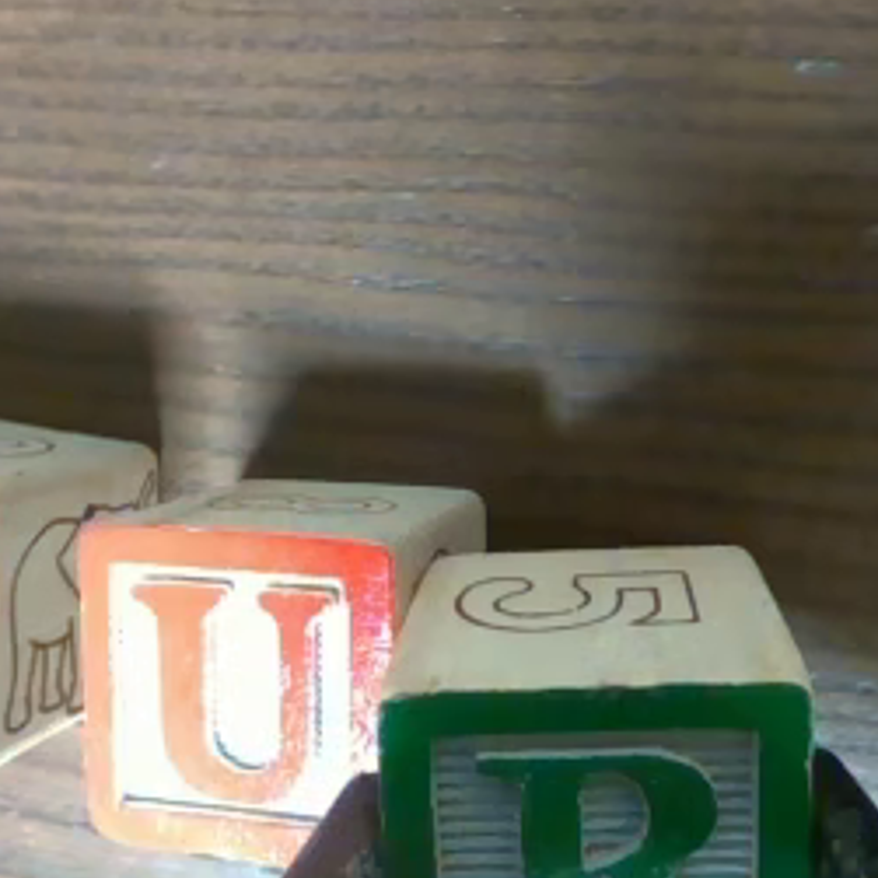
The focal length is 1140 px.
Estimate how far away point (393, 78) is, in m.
0.12
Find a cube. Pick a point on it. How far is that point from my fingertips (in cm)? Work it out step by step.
Where the fingertips would meet: at (564, 873), depth ~ 9.5 cm
Cube: at (596, 701), depth ~ 7.7 cm
Ahead = object depth - fingertip depth = 7.7 - 9.5 = -1.8 cm
Right of the fingertips ~ 0.2 cm
Down from the fingertips ~ -1.8 cm
Straight-line distance = sqrt(ahead**2 + right**2 + down**2) = sqrt((-1.8)**2 + 0.2**2 + (-1.8)**2) = 2.6 cm
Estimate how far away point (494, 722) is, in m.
0.08
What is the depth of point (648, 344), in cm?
11.9
